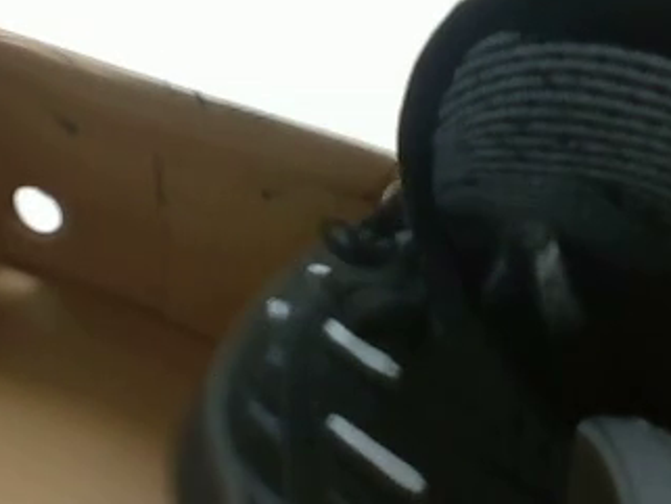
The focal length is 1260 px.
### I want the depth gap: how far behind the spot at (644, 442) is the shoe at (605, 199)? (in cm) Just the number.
6.4

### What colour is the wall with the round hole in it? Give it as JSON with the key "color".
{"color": "brown"}

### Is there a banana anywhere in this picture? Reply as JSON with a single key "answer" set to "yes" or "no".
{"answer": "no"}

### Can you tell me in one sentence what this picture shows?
A blurry close-up of a dark shoe with short white marks on it, next to a brown, cardboard-like wall with a round hole, against a bright white background.

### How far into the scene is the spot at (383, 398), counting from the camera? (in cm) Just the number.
15.8

